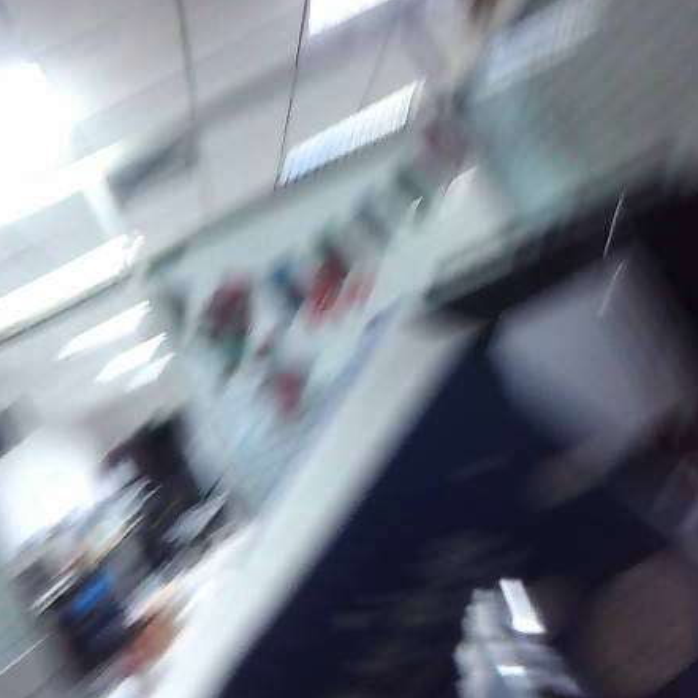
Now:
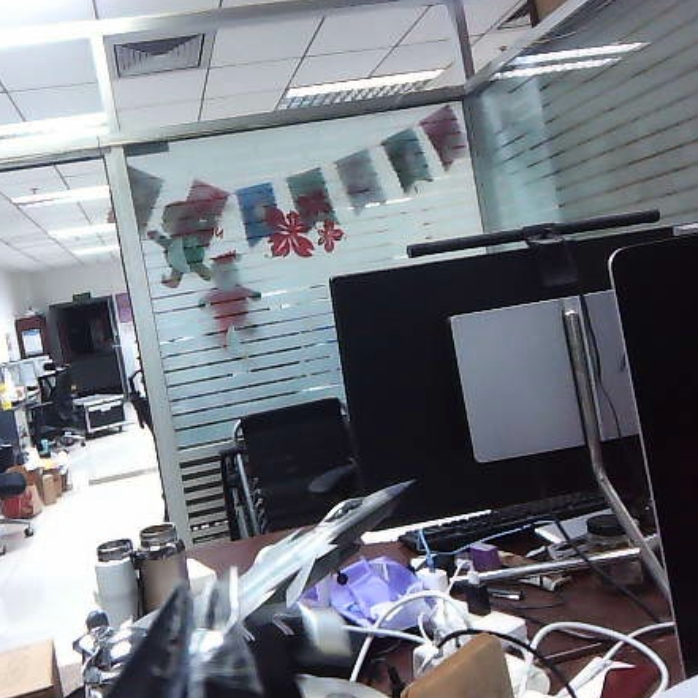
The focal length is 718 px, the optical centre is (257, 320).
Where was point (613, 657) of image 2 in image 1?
out of view
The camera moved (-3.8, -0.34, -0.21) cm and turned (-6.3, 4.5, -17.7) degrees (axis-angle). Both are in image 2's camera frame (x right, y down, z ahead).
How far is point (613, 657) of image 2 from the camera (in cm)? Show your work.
Match in image 1: out of view, so can't triangulate
Depth by eye: about 90.3 cm
